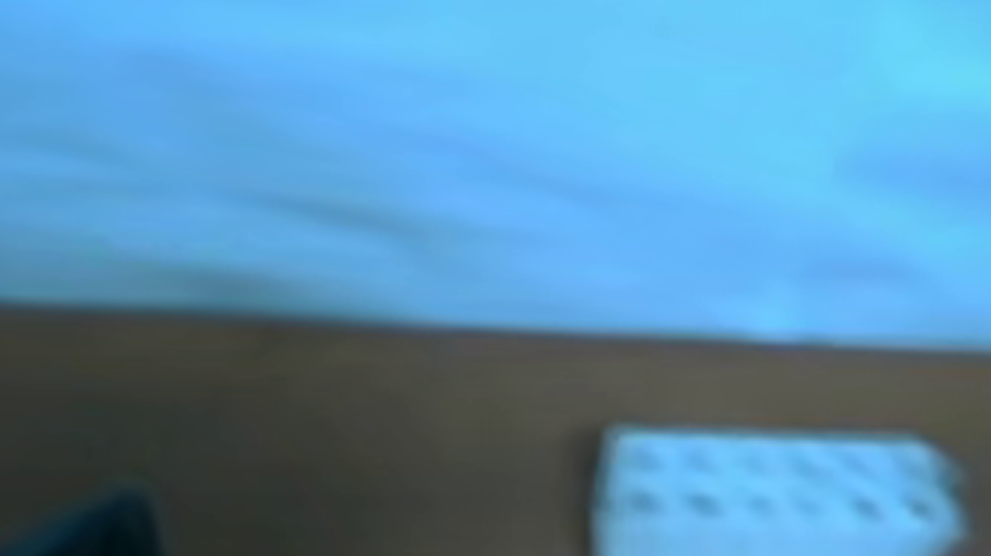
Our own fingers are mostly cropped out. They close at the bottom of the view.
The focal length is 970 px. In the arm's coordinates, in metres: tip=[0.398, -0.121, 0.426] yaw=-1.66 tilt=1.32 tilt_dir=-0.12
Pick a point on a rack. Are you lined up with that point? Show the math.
Rack: pixel (778, 518)
Where the gripper would land if lowered straight down: below the image
Gap right in the image ≈ 0.117 m
Gap up in the image ≈ 0.213 m
Image right, in the arm's axes = (cos(yaw), sin(yaw)) = (cos(-1.66), sin(-1.66)) = (-0.089, -0.996)
Image up, in the arm's axes = (-sin(yaw), cos(yaw)) = (0.996, -0.089)
Move = gap right × image right + gap up × image up = 0.117 × (-0.089, -0.996) + 0.213 × (0.996, -0.089) = (0.202, -0.135) m
Target = tip + move = (0.398, -0.121) + (0.202, -0.135) = (0.600, -0.256) m
Length of the move = √(0.202² + (-0.135)²) = 0.243 m
Lined up (within 0.02 m)? 0.243 ≥ 0.02, so no
